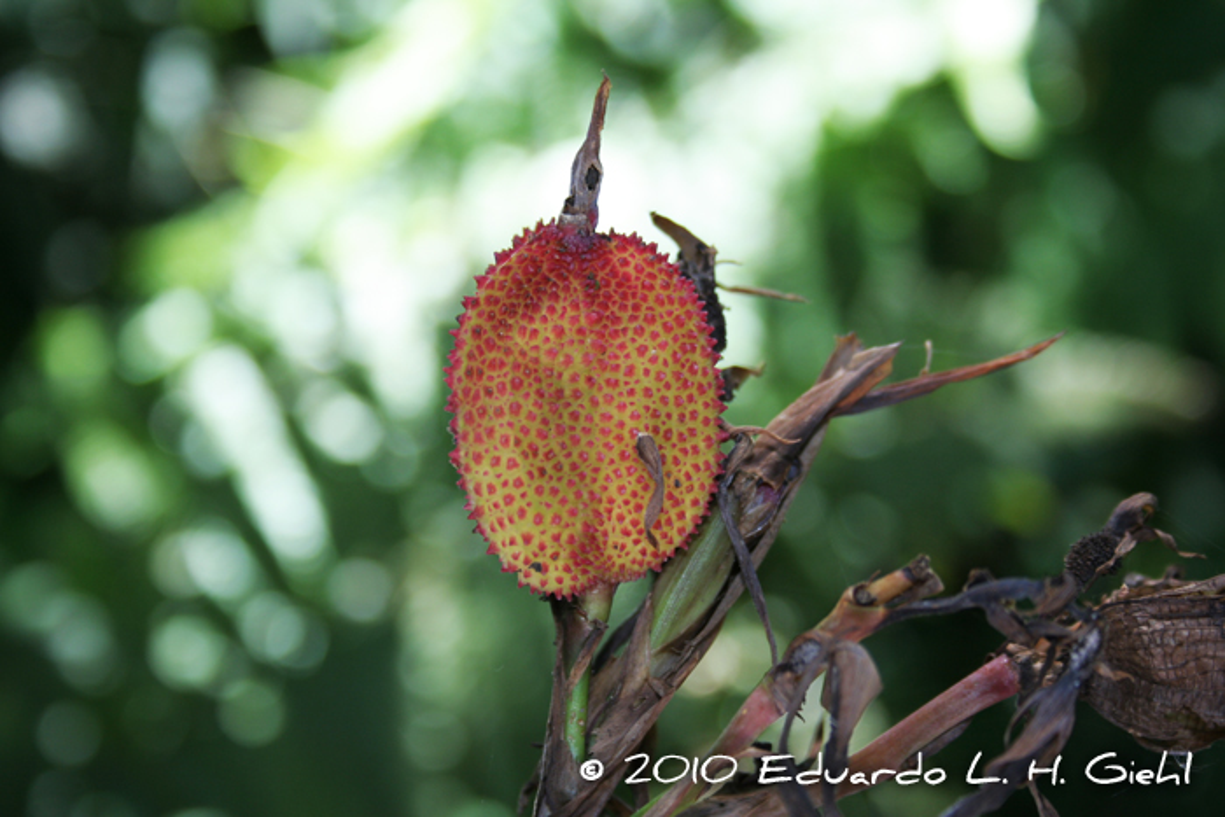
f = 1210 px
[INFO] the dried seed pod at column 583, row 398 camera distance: 9.9 cm
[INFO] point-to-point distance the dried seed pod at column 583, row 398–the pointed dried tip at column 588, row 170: 2.0 cm
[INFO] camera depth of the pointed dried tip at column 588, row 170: 10.3 cm
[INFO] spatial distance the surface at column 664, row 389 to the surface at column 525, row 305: 1.4 cm
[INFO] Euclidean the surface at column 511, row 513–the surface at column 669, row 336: 2.0 cm
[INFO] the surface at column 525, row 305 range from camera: 10.0 cm
